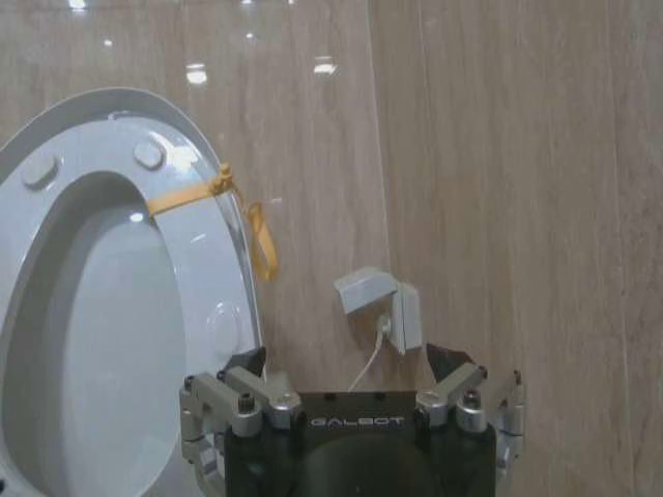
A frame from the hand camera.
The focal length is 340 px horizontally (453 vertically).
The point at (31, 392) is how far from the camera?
Looking through the camera, the point at (31, 392) is about 38.4 cm away.
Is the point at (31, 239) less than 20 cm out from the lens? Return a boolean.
False
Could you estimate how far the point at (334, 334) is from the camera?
The point at (334, 334) has a depth from the camera of 77.0 cm.
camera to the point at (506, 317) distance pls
From the look of it, the point at (506, 317) is 40.6 cm from the camera.
